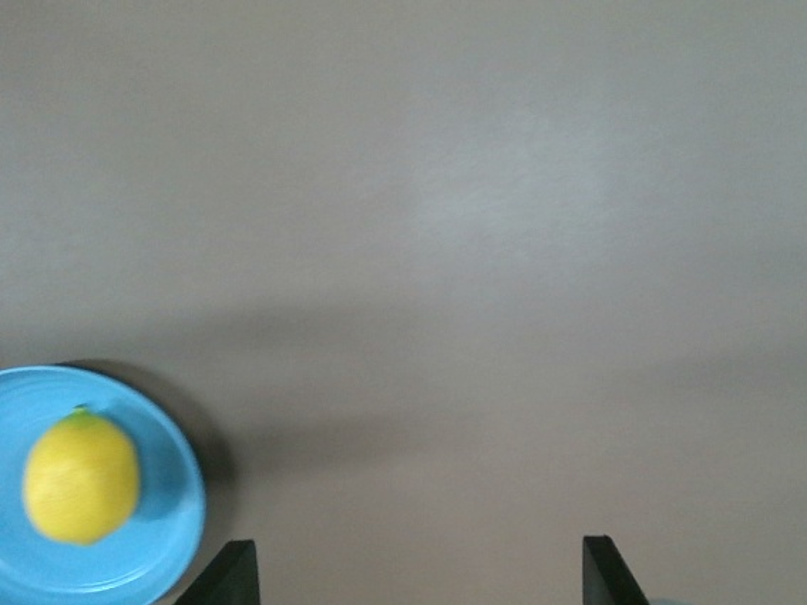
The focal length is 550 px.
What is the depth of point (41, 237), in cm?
37.7
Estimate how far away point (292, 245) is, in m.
0.40
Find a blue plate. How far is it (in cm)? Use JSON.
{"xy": [59, 587], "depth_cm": 40.9}
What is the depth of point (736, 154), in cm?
41.8
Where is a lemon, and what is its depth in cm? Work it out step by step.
Pixel: (80, 484)
Edge pixels: (38, 439), (122, 523)
Apparent size = √((122 - 38)² + (523 - 439)²) = 119 px
Physical size ≈ 7.5 cm
Depth = focal length × physical size / apparent size = 550 × 7.5 / 119 = 34.7 cm
